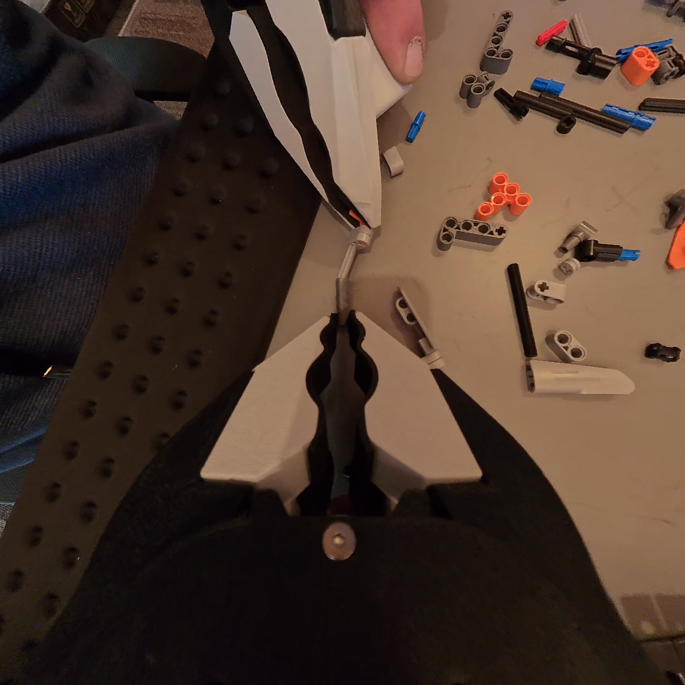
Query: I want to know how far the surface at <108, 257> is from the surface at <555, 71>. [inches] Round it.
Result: ~11 in
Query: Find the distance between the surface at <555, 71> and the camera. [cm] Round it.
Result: ~16 cm
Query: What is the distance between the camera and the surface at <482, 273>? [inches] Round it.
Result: ~6 in
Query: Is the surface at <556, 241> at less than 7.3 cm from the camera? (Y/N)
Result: N
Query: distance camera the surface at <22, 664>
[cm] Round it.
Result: ~13 cm
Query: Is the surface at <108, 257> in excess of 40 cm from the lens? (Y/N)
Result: N
